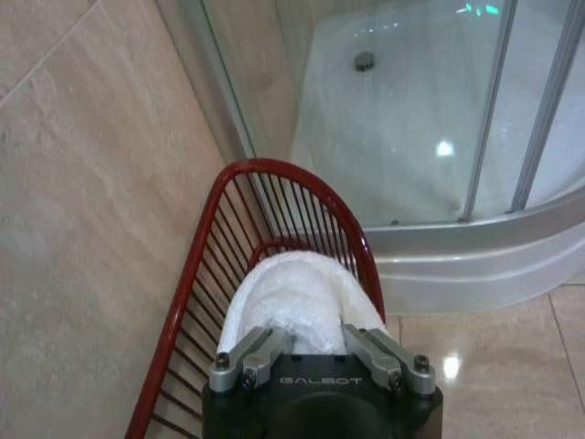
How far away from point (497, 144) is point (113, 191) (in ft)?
1.589

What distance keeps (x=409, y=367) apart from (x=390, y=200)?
0.416 meters

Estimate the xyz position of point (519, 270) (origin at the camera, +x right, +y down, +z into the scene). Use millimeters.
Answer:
(414, 66, 551)

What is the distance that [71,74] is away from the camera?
9.89 inches

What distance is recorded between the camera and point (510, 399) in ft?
1.794

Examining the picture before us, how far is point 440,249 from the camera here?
54.4cm

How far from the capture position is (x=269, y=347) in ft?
0.450

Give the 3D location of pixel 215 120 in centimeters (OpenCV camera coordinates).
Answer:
(-11.7, -11.0, 42.4)

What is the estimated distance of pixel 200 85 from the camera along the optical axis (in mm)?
392

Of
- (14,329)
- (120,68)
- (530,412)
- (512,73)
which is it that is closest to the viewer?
(14,329)

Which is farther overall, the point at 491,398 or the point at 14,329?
the point at 491,398

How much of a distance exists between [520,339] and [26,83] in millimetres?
785

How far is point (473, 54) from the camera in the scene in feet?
1.139

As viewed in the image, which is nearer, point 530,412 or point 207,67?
point 207,67

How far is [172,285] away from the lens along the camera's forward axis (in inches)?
14.47

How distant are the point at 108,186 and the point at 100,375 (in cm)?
13.3

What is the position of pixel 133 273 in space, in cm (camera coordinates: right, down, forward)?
(-17.3, 4.1, 31.2)

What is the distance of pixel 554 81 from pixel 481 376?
1.352ft

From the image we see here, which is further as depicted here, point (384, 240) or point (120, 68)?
point (384, 240)

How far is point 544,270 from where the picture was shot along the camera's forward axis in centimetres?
55.7

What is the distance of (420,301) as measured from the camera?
0.595m

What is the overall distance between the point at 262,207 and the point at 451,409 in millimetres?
459

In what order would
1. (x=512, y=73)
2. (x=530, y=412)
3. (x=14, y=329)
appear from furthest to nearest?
(x=530, y=412), (x=512, y=73), (x=14, y=329)
